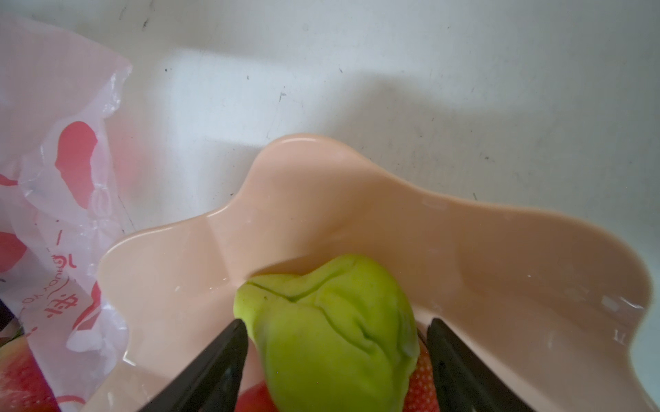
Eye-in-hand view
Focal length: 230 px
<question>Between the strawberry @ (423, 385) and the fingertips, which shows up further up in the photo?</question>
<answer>In the photo, the fingertips appear further up.</answer>
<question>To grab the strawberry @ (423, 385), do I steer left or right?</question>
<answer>Right, no doubt.</answer>
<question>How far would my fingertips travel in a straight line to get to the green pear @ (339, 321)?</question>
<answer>About 0.6 in.</answer>
